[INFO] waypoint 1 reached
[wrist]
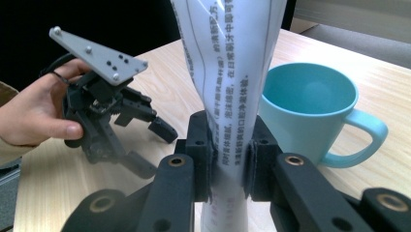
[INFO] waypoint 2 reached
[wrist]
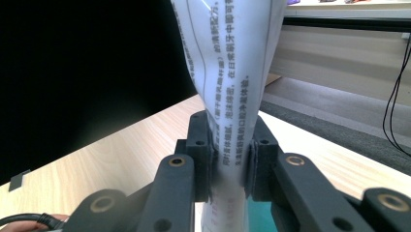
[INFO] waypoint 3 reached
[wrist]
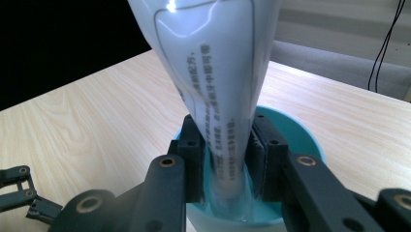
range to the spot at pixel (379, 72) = 1.21 m.
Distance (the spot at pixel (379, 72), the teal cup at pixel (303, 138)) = 1.46 m.
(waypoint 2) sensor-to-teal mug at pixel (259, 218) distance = 0.24 m.
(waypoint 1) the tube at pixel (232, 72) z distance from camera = 0.06 m.
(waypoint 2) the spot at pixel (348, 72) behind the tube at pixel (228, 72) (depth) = 1.24 m.
